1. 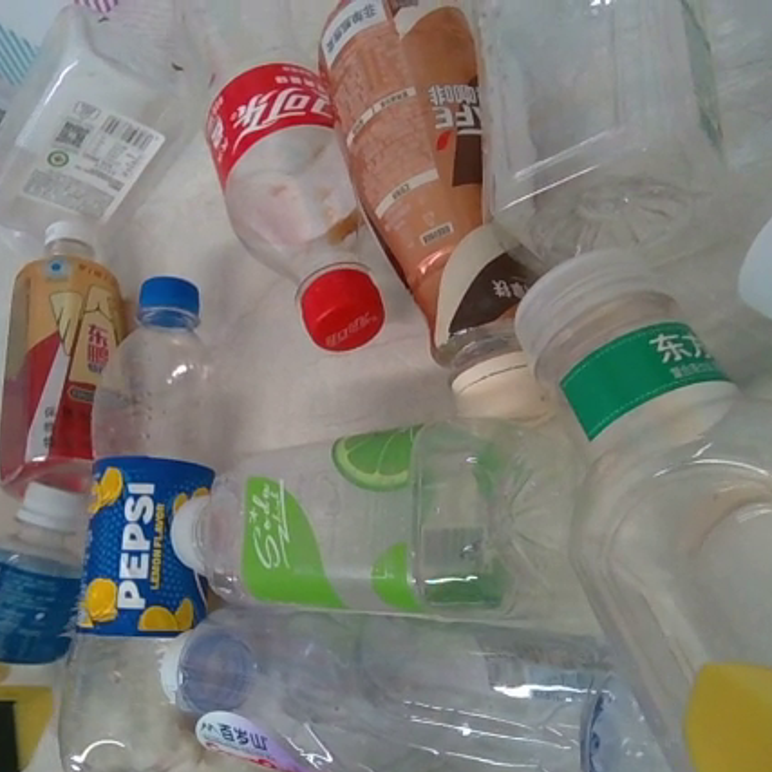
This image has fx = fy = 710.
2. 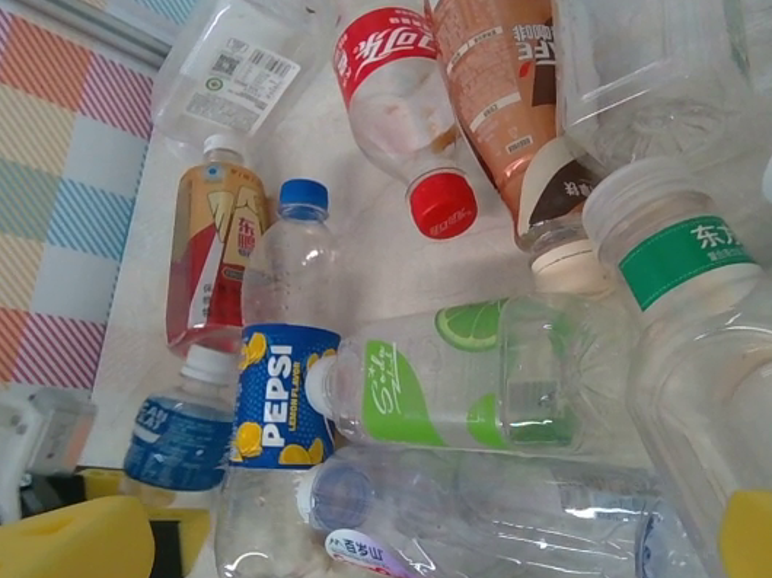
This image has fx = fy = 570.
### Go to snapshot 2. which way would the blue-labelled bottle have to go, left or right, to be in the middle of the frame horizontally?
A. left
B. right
B

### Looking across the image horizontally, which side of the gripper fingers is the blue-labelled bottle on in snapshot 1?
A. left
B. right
A

